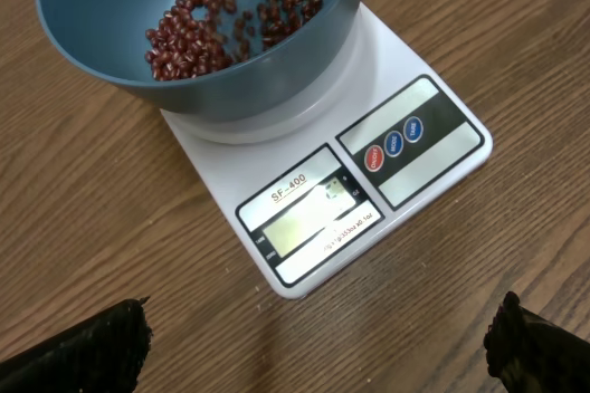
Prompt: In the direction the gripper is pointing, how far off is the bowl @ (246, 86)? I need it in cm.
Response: About 8.8 centimeters.

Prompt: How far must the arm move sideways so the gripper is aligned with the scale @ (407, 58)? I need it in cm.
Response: Right 5.1 centimeters.

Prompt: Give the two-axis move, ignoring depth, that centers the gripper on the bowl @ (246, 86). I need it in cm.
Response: Left 3.3 centimeters; up 4.5 centimeters.

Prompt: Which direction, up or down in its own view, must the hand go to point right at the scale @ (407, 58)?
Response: Up.

